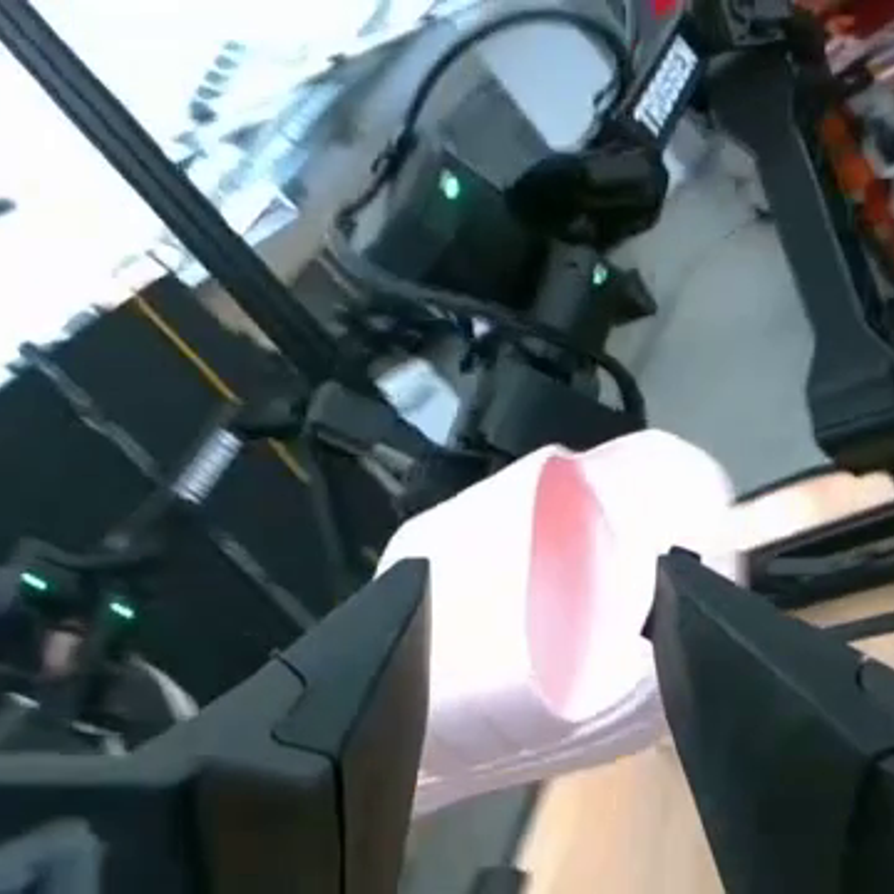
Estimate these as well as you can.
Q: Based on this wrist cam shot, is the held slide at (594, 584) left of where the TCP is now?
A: No.
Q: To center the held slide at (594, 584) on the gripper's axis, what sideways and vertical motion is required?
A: Right 1.1 inches, down 2.4 inches.
